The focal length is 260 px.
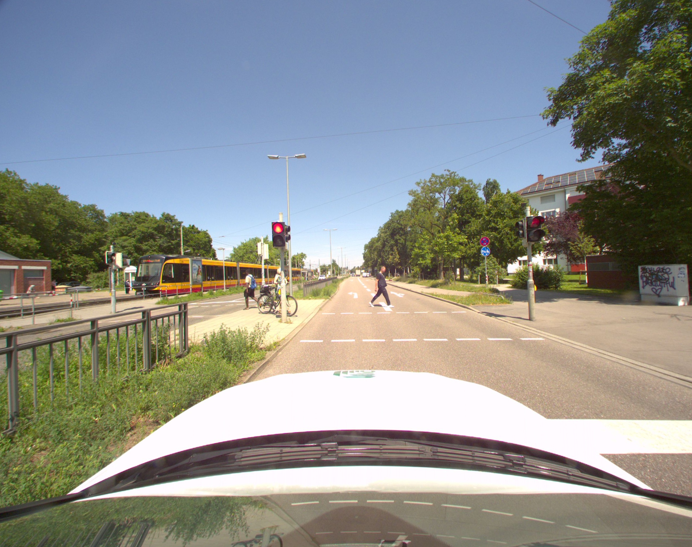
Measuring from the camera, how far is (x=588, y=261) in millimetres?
18028

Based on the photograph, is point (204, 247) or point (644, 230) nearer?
point (644, 230)

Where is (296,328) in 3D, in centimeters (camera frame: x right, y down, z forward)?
(-147, 152, 707)

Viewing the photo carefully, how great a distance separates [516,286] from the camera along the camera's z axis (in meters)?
19.1

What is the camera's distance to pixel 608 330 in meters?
6.04

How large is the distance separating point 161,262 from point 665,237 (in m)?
28.2

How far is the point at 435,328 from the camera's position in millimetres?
7027

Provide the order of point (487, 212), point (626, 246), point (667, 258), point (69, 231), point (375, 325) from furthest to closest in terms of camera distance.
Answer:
point (69, 231) > point (487, 212) > point (626, 246) > point (667, 258) > point (375, 325)

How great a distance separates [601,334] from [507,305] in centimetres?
463

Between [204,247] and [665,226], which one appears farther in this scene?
[204,247]

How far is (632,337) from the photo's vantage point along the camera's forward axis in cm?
548

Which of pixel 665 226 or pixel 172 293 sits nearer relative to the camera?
pixel 665 226

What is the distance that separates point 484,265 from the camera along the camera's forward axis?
88.3ft

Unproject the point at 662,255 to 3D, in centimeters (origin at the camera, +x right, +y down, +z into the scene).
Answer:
(1304, -67, 1083)

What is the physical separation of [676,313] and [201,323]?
13.9 m

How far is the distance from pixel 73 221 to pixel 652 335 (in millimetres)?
90547

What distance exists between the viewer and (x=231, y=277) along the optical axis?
30534mm

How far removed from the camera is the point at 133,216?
54.8 metres

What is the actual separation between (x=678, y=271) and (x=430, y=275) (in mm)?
33332

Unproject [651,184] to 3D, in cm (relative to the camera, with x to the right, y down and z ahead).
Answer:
(1340, -387, 1156)

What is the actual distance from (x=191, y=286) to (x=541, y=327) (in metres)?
25.0

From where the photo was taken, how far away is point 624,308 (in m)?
8.42

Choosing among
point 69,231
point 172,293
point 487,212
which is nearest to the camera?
point 172,293
